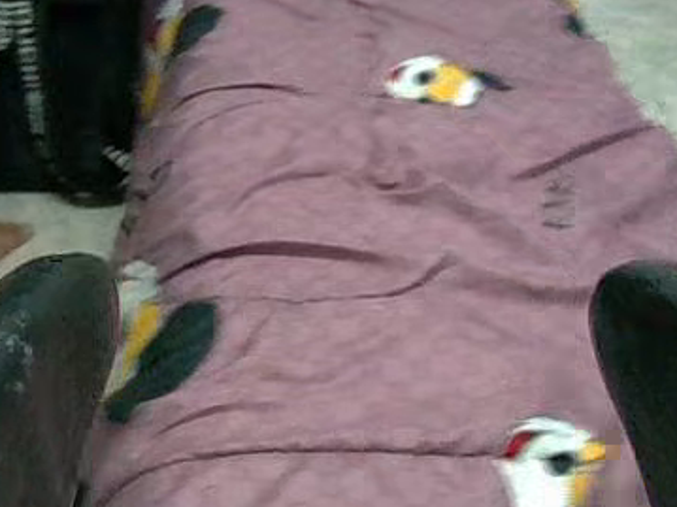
Distance of pixel (x=474, y=328) from the lens? [centimeters] Round it. Tell me briefly.
Answer:
Somewhere near 54 centimetres.
What's the camera's distance to pixel (x=231, y=281)? [centimeters] Round it. Tell me briefly.
Answer:
Approximately 56 centimetres.
i need the depth for pixel (x=383, y=98)
[centimeters] Round it. Tell me briefly.
Answer:
Close to 78 centimetres.
How far from the camera would you say pixel (x=138, y=328) is? [centimeters] Round it. Tell me briefly.
Answer:
The camera is 59 centimetres from pixel (x=138, y=328).
Looking at this photo, what's the depth of pixel (x=353, y=394)? [centimeters] Round it. Tell me briefly.
Answer:
I'd estimate 48 centimetres.
Report the depth value at pixel (x=549, y=98). [centimeters] Round it. Tell me briefly.
Answer:
Roughly 83 centimetres from the viewpoint.
